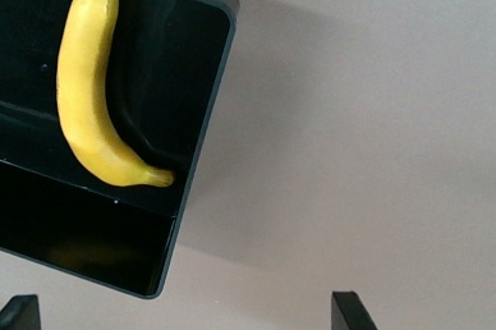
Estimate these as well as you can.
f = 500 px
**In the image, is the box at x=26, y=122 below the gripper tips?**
No.

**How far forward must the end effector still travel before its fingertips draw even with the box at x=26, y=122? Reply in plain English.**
The box at x=26, y=122: 30.9 centimetres.

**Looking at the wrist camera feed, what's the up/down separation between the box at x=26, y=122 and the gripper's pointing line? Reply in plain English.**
Should be 2.5 centimetres up.

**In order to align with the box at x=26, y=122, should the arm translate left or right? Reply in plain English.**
Easy: left.

